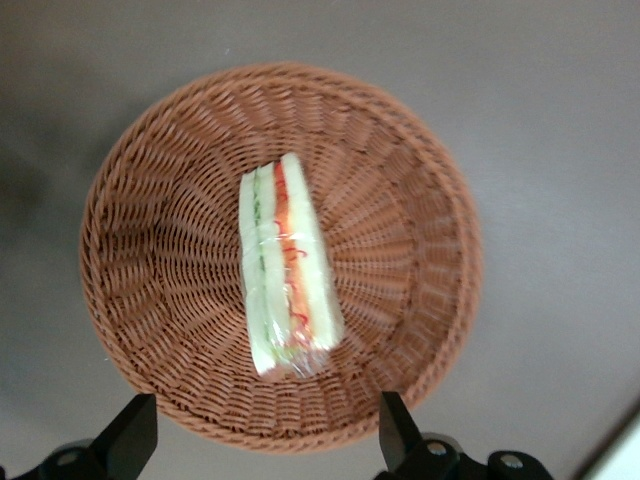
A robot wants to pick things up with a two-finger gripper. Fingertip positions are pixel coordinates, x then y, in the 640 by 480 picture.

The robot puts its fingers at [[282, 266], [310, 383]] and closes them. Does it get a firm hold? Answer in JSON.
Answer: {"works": false, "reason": "slips"}

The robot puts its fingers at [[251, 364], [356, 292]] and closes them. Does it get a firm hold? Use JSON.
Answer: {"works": true}

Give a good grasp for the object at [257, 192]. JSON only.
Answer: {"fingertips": [[219, 296], [349, 354]]}

